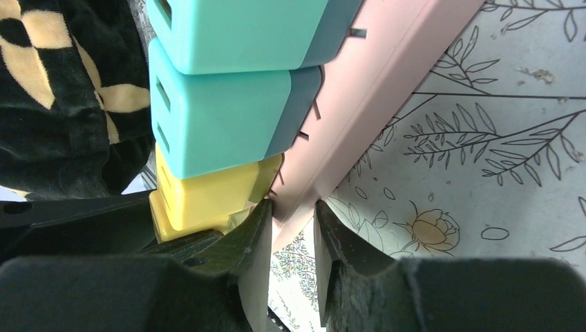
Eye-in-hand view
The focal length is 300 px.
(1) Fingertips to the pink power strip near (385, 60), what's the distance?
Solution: 9 centimetres
